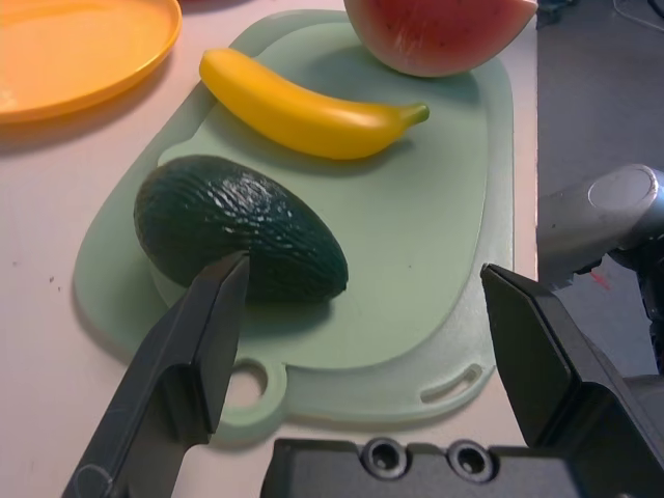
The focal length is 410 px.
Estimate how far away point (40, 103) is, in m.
0.27
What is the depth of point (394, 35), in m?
0.26
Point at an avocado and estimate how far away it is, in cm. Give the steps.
Location: (244, 227)
Endpoints: (133, 207), (342, 252)
Apparent size = √((342 − 133)² + (252 − 207)²) = 214 px
True size ≈ 8.7 cm
Depth = focal length × true size / apparent size = 410 × 8.7 / 214 = 16.7 cm
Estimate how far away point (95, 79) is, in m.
0.28
